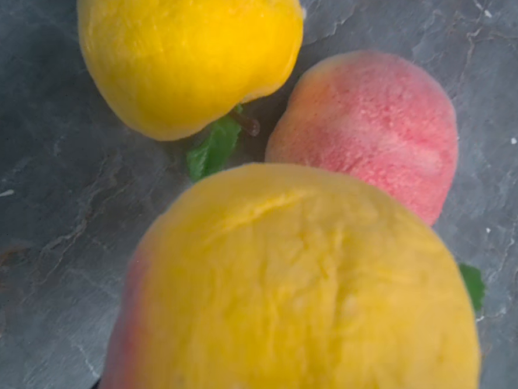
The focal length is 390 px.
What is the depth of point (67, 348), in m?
0.157
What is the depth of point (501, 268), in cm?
24.3
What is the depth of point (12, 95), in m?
0.155
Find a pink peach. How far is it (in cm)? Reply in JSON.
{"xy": [368, 119], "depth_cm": 13.6}
